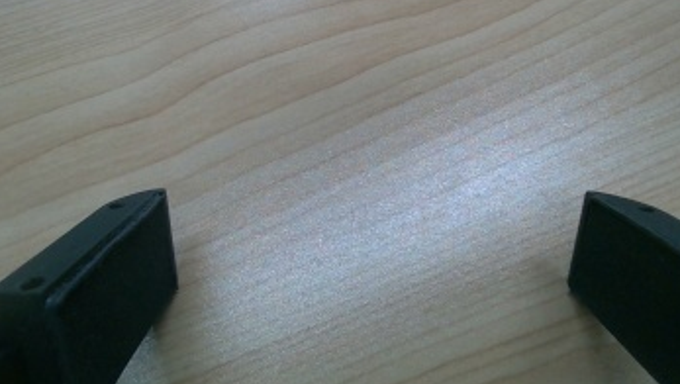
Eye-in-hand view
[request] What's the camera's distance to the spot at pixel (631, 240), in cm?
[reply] Seen from the camera, the spot at pixel (631, 240) lies at a depth of 7.1 centimetres.
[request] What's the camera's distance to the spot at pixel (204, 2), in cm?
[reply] Seen from the camera, the spot at pixel (204, 2) lies at a depth of 14.0 centimetres.
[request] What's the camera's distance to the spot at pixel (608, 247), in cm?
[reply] Seen from the camera, the spot at pixel (608, 247) lies at a depth of 7.6 centimetres.
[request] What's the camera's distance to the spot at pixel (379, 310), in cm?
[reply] Seen from the camera, the spot at pixel (379, 310) lies at a depth of 9.9 centimetres.
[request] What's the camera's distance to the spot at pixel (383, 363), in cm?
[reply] Seen from the camera, the spot at pixel (383, 363) lies at a depth of 9.5 centimetres.
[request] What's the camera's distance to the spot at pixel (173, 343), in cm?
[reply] Seen from the camera, the spot at pixel (173, 343) lies at a depth of 9.6 centimetres.
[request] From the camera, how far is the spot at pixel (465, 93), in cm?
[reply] The estimated depth of the spot at pixel (465, 93) from the camera is 12.5 centimetres.
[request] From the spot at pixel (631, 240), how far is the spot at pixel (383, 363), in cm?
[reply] distance from the spot at pixel (631, 240) to the spot at pixel (383, 363) is roughly 5.5 centimetres
